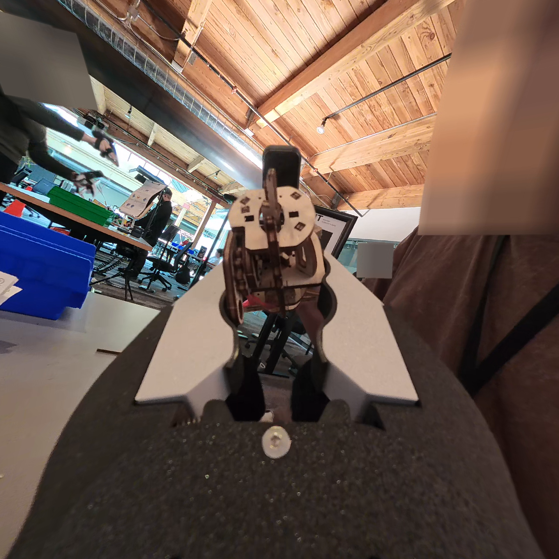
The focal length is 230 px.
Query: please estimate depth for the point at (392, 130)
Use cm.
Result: 314.7 centimetres.
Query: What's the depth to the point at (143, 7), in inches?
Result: 115.6 inches.
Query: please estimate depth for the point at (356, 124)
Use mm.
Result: 3339 millimetres.
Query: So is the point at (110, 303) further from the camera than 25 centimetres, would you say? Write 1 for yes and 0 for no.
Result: 1
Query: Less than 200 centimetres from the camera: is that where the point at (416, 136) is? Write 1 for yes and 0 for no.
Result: 0
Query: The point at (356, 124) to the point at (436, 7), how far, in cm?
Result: 172.5 centimetres.
